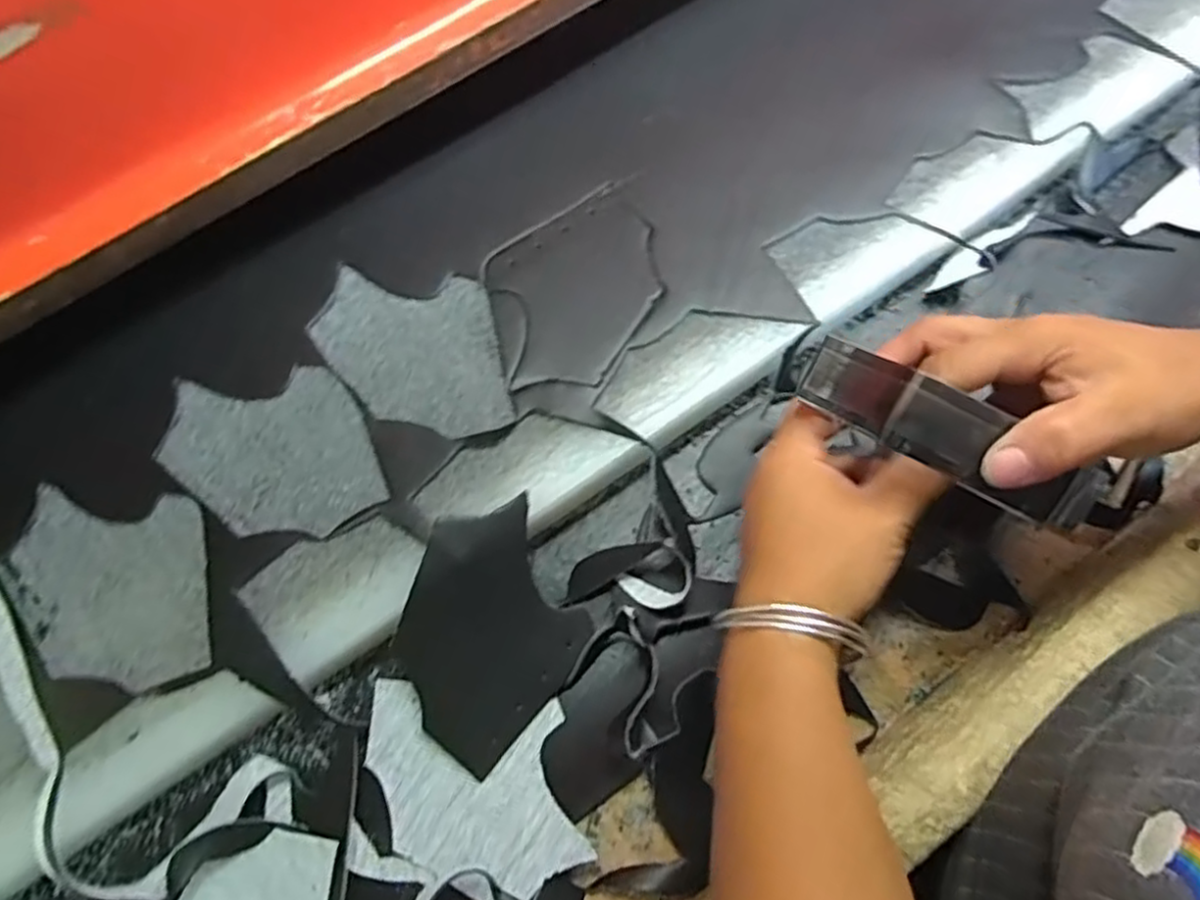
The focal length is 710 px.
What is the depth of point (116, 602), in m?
0.38
